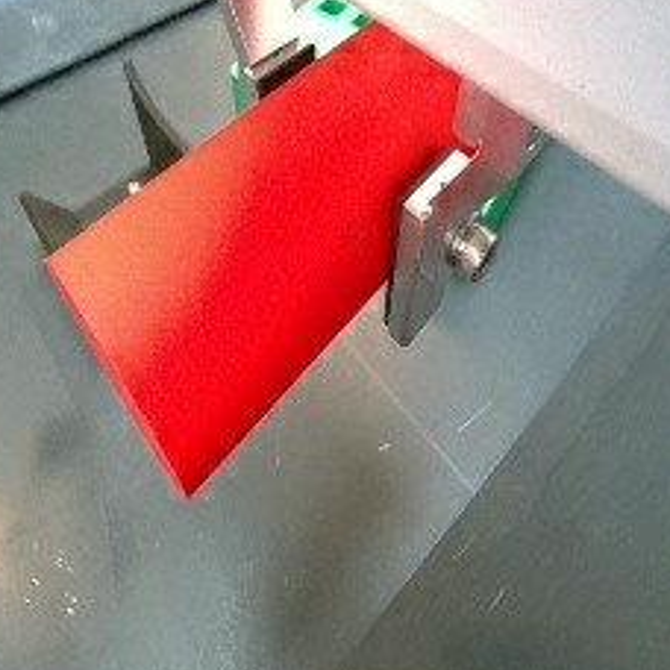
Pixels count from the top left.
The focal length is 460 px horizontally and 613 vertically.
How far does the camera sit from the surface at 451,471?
27.3 centimeters

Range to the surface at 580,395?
27.3 centimeters

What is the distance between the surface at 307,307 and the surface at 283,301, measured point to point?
0.7 centimeters

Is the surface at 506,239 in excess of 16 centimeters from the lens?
yep

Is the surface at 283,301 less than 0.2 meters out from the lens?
yep

